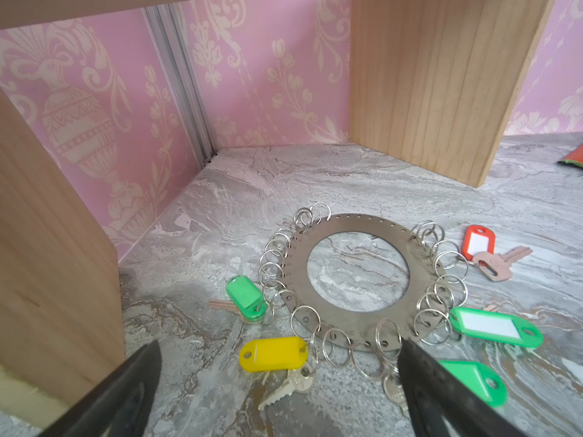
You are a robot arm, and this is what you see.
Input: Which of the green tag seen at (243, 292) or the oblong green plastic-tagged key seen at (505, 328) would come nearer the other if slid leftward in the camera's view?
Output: The oblong green plastic-tagged key
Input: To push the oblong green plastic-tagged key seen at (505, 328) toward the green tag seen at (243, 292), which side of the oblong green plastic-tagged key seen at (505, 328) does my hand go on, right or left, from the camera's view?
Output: Right
